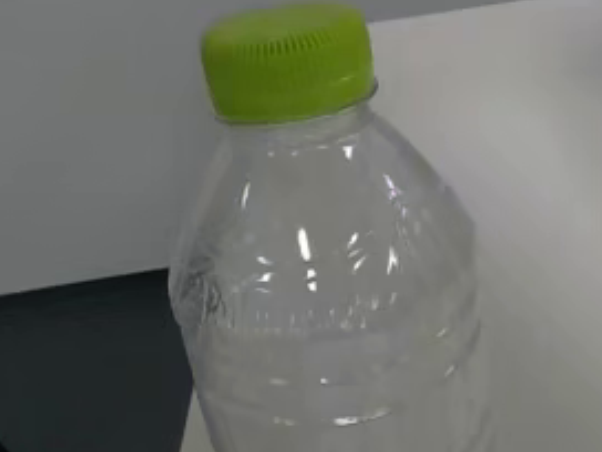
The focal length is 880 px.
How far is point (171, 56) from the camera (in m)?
1.71
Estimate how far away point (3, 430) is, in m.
1.57
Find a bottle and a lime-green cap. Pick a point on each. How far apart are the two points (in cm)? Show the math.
Bottle: at (328, 313), depth ≈ 15.7 cm
Lime-green cap: at (306, 58), depth ≈ 14.9 cm
Gap across the image ≈ 4.4 cm
Depth gap = 15.7 - 14.9 = 0.8 cm
Straight-line distance = √(gap across the image² + depth gap²) = √(4.4² + 0.8²) = 4.5 cm
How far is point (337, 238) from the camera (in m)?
0.16
